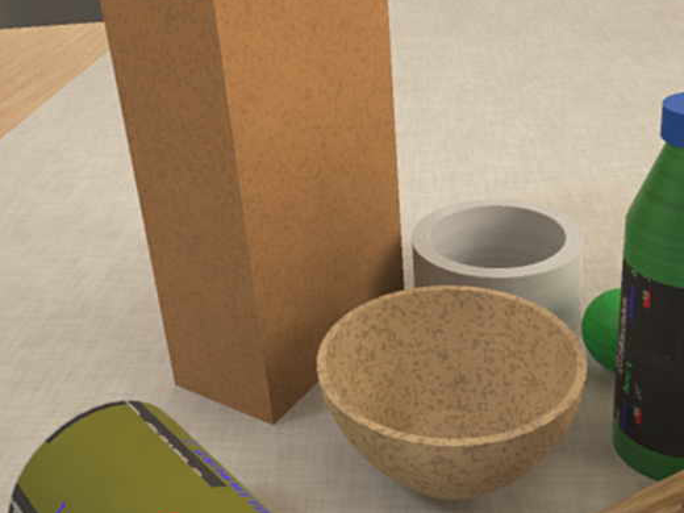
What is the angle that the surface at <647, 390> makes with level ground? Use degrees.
90°

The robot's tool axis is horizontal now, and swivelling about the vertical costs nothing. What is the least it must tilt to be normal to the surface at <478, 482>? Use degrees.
27°

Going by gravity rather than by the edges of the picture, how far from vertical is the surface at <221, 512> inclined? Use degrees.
71°

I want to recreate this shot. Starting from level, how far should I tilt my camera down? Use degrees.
29°

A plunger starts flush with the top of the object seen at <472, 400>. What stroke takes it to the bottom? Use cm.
5.2 cm

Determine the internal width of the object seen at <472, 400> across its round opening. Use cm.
10.6 cm

